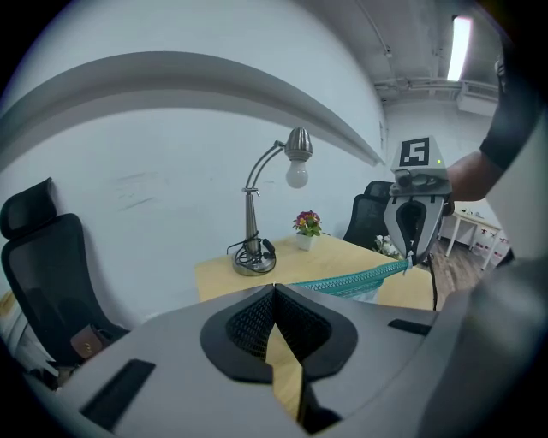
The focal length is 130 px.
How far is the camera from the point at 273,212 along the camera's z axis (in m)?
0.781

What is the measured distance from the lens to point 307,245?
1.609ft

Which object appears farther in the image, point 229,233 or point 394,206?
point 229,233

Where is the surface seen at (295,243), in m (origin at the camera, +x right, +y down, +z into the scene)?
(0.098, 0.106, 0.575)

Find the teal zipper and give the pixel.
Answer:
(360, 278)

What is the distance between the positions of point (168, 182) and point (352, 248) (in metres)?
0.806

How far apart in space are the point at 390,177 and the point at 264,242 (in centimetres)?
383.7

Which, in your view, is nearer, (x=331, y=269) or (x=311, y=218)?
(x=331, y=269)

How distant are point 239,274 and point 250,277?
41 millimetres

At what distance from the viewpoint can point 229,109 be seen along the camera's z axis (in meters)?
0.476

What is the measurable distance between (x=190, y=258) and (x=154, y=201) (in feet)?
0.975

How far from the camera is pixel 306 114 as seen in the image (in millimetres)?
763

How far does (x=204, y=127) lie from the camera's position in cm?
43.9

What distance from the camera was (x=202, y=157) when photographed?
0.473 m

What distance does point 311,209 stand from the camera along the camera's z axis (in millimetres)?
1024

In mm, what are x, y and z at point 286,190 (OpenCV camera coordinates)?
(78, -190, 808)

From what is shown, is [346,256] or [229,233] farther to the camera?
[229,233]

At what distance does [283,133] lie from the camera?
0.691m
